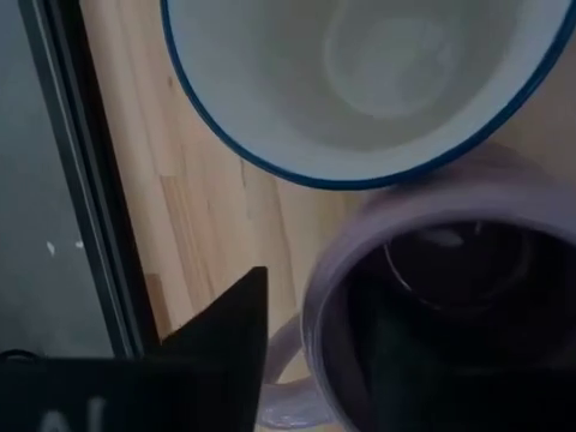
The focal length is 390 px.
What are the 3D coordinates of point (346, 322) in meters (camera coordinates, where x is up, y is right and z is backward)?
(-0.030, 0.016, -0.108)

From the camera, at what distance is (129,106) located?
0.279 meters

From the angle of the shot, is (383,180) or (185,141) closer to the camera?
(383,180)

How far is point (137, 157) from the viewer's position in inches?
11.31

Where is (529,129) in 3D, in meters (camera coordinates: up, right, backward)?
(0.035, 0.099, -0.160)

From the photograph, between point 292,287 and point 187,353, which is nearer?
point 187,353

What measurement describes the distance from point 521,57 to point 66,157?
0.312 m

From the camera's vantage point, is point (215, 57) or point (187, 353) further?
point (215, 57)

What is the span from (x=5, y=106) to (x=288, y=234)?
10.64 inches

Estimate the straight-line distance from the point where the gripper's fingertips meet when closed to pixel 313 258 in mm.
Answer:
146

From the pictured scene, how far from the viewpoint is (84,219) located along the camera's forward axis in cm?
30.1

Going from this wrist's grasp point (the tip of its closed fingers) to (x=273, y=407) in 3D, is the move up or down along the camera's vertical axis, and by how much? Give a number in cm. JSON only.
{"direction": "down", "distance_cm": 4.2}

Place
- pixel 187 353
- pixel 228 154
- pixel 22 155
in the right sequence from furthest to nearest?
pixel 22 155 > pixel 228 154 > pixel 187 353

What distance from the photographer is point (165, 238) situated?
0.297 metres

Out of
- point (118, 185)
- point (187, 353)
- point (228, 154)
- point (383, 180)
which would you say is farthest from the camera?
point (118, 185)

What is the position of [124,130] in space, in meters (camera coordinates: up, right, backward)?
(0.064, -0.122, -0.286)

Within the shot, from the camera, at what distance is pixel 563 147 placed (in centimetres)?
15.7

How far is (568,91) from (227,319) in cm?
15.9

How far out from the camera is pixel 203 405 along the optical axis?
4.4 cm

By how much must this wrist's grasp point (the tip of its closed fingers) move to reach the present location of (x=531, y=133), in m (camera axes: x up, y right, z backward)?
(0.054, 0.091, -0.050)

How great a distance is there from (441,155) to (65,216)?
0.335 metres

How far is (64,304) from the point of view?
367 millimetres

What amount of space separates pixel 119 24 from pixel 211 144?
10.6cm

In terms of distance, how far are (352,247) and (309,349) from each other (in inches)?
1.27

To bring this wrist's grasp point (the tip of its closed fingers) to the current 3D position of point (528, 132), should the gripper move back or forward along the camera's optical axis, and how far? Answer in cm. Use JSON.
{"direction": "forward", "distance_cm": 5.1}

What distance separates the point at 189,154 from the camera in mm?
270

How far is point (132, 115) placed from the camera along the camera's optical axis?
0.280 meters
